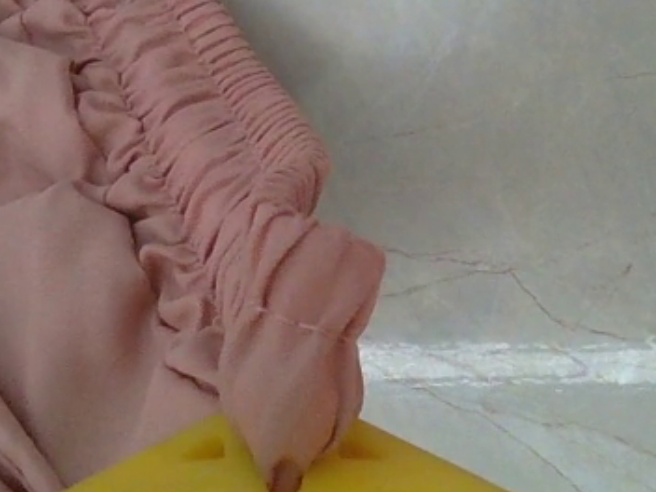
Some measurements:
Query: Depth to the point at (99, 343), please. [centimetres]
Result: Looks like 16.4 cm.
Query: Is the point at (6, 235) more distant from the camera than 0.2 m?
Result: No
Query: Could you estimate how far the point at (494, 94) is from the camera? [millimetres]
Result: The point at (494, 94) sits about 155 mm away.
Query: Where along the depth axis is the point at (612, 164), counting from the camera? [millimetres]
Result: The point at (612, 164) sits about 153 mm away.
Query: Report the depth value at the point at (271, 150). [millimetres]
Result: About 154 mm from the camera.
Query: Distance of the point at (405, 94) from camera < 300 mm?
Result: Yes
